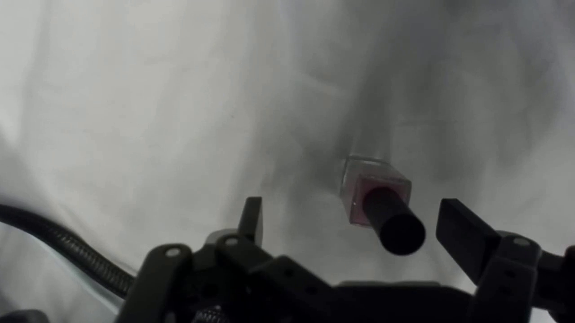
Query: Which of these is closer to the viewer: the surface at column 68, row 261 or the surface at column 431, row 30?
Result: The surface at column 431, row 30.
Query: Find the depth of the surface at column 440, row 36. In inches, please.
Result: 7.2 inches.
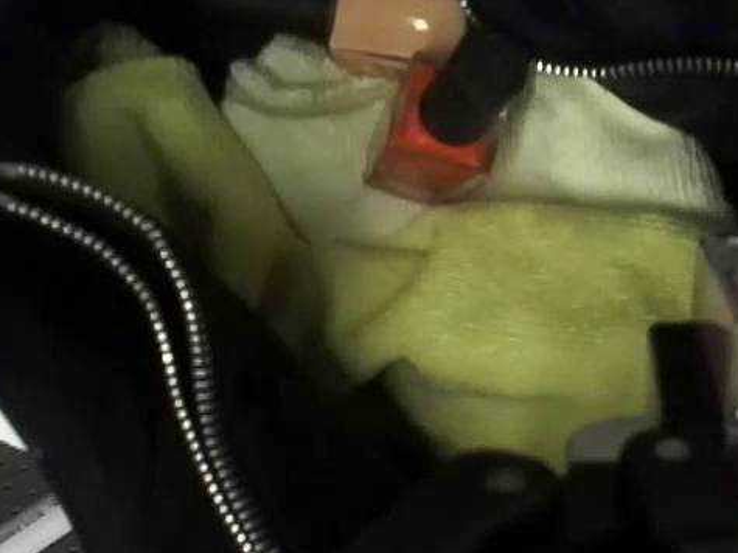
Query: Which of these is closer to the viewer: the surface at column 529, row 3 or the surface at column 661, row 513?
Result: The surface at column 661, row 513.
Query: Find the depth of the surface at column 616, row 121. In inches, please.
Result: 11.1 inches.
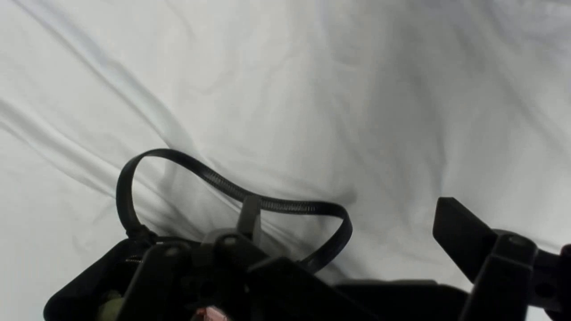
Query: Find the depth of the surface at column 326, row 131. In inches, please.
Result: 14.0 inches.
